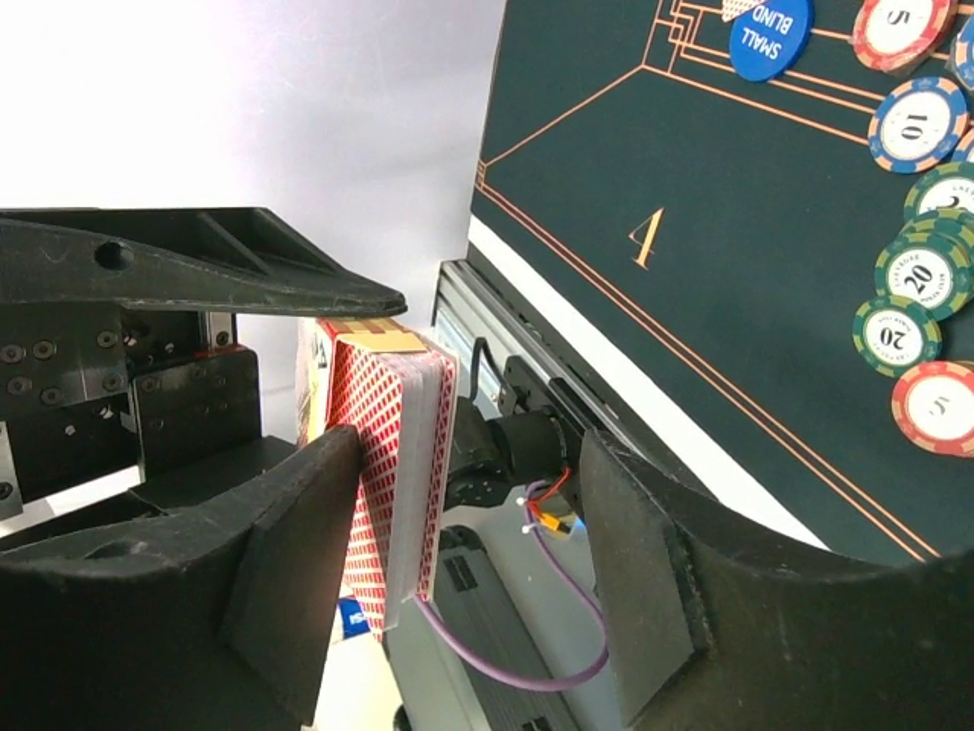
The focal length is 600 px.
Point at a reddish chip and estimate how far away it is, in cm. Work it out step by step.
Location: (898, 31)
Opposite edges: (853, 36), (942, 36)
Size in the image = 942 - 853 = 89 px
True size ≈ 3.7 cm
Distance = focal length * true size / size in the image = 600 * 3.7 / 89 = 24.9 cm
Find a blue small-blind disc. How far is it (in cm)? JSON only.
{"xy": [769, 37], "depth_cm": 31.7}
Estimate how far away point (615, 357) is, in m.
0.469
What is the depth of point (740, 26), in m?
0.332
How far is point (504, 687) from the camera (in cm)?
57.6
